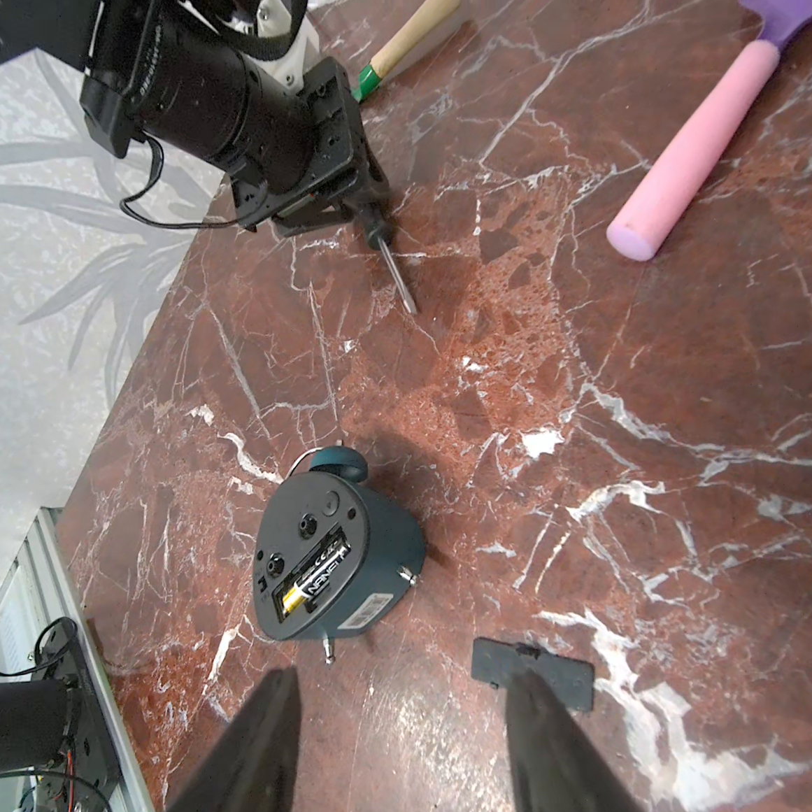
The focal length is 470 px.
Which direction in the image, down or up, should the barcode label be moved toward the pink handle? up
From the camera's view, compared with the barcode label, is the pink handle right or left? right
